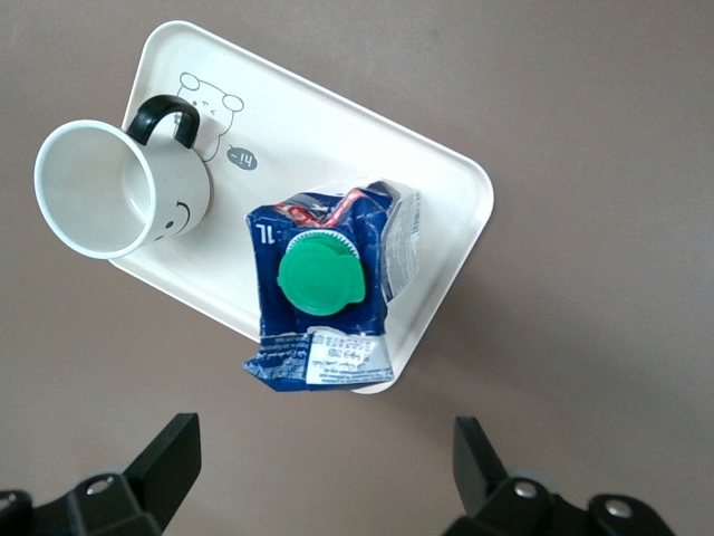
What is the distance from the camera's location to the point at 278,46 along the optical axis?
13.31 inches

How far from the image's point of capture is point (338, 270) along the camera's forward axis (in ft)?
0.527

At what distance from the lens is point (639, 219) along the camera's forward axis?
32.2cm

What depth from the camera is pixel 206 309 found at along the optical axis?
0.393 m

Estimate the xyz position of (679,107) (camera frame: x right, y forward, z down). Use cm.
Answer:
(22.6, 30.2, -11.4)

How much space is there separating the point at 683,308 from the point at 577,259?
0.293 ft

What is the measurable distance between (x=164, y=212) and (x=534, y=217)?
0.909 feet

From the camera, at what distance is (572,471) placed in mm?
379

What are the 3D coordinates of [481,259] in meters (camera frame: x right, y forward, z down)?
(0.098, 0.350, -0.008)

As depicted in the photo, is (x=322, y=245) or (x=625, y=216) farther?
(x=625, y=216)

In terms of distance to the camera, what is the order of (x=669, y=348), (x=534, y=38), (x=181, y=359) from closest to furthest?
1. (x=534, y=38)
2. (x=669, y=348)
3. (x=181, y=359)

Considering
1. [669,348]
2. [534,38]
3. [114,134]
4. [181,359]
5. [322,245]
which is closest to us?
[322,245]

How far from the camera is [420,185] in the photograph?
1.122 feet

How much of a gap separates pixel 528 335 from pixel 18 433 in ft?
1.812

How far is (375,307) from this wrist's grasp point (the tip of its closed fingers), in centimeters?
4.8

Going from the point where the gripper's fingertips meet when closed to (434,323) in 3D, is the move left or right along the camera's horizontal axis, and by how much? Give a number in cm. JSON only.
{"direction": "right", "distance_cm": 7.5}

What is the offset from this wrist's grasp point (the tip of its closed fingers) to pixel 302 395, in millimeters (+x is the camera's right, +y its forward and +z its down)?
(-43, 243, 59)

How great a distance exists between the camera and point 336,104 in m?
0.340

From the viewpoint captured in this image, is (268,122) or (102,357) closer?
(268,122)

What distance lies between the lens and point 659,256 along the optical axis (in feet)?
1.070

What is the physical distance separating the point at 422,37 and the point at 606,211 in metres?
0.191

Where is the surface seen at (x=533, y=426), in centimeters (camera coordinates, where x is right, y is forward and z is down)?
(15.2, 37.5, 13.6)

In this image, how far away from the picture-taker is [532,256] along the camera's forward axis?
0.342 m

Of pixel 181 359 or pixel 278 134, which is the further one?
pixel 181 359

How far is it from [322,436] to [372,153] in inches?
10.45

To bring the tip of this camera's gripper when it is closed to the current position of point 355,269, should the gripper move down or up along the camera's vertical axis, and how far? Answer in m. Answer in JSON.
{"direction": "up", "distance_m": 0.060}

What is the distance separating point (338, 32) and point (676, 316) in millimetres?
342
